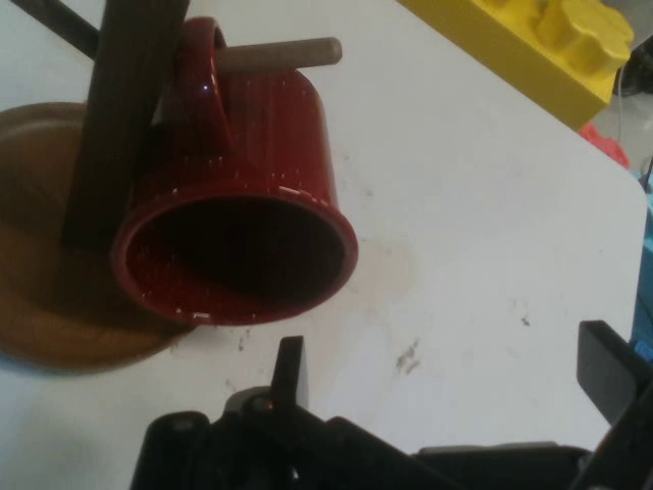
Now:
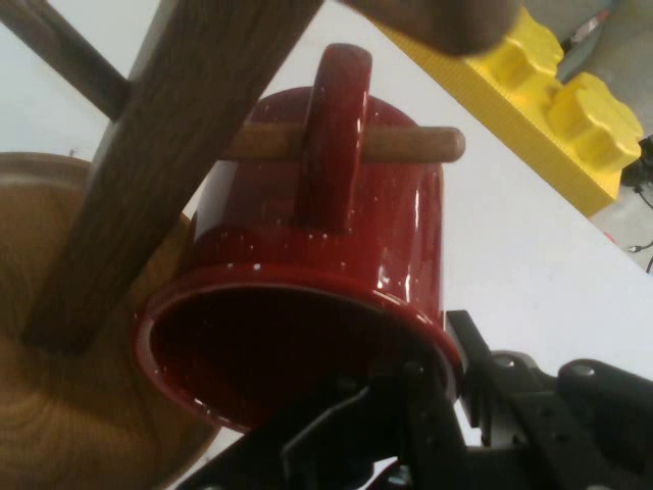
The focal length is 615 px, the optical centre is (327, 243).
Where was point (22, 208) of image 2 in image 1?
[50, 146]
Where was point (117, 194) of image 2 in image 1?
[104, 112]
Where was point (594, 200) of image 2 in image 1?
[587, 108]
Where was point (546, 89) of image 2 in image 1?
[535, 3]
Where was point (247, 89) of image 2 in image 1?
[169, 25]
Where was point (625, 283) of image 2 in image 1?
[594, 175]
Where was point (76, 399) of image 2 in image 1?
[106, 281]
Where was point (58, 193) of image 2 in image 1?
[76, 132]
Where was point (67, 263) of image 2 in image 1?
[81, 171]
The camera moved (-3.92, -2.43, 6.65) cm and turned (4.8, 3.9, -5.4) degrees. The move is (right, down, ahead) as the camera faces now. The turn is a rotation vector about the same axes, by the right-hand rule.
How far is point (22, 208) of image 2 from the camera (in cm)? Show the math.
Match in image 1: (50, 146)
Lens distortion: small
With the camera's turn undone = (50, 146) rotated by (-4.8, -3.9, 5.4) degrees = (10, 168)
Disparity in y = 168 - 208 = -40 px
Pixels from centre = 168 - 243 = -75 px
Depth = (focal length × move down - pixels from centre × move ahead) / disparity = (615 × (-2.43) - (-75) × 6.65) / (-40) = (-1494.45 - (-498.75)) / (-40) = -995.7 / (-40) = 24.9 cm
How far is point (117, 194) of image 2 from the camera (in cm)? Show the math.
Match in image 1: (104, 112)
Lens distortion: small
With the camera's turn undone = (104, 112) rotated by (-4.8, -3.9, 5.4) degrees = (71, 140)
Disparity in y = 140 - 194 = -54 px
Pixels from centre = 140 - 243 = -103 px
Depth = (focal length × move down - pixels from centre × move ahead) / disparity = (615 × (-2.43) - (-103) × 6.65) / (-54) = (-1494.45 - (-684.95)) / (-54) = -809.5 / (-54) = 15.0 cm
